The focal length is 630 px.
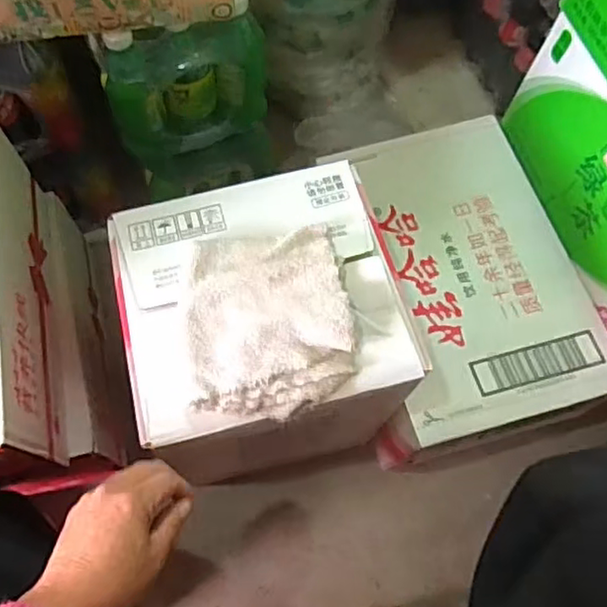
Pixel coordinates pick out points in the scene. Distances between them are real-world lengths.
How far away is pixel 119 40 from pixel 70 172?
0.325m

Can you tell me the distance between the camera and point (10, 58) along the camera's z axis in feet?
2.232

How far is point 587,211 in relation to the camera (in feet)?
2.520

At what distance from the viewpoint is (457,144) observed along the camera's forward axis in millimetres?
878

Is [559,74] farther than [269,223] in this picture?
Yes

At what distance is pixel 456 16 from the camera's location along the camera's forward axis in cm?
125.0

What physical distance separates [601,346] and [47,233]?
0.692 m

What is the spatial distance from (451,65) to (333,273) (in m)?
0.884

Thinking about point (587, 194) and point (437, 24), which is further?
point (437, 24)

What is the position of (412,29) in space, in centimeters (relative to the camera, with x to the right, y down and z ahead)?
(21.3, -54.1, 124.8)

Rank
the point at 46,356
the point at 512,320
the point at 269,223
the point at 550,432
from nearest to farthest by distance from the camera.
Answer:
the point at 269,223 < the point at 46,356 < the point at 512,320 < the point at 550,432

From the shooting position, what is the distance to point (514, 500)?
585 millimetres

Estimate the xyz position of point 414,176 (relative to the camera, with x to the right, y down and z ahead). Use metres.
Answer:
(0.145, -0.168, 0.847)

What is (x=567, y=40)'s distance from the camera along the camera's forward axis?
72.2 centimetres

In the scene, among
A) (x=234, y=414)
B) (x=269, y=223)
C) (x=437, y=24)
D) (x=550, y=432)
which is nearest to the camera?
(x=234, y=414)

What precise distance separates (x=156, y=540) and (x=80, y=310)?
1.530ft

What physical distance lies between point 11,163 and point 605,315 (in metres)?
0.715

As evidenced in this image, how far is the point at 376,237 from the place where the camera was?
0.647 meters

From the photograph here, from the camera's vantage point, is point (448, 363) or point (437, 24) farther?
point (437, 24)

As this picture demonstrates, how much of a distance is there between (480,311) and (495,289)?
36 mm

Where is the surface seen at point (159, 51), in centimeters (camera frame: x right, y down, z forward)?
(-16.1, -28.3, 68.7)

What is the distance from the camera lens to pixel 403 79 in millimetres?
1266

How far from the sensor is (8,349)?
557mm
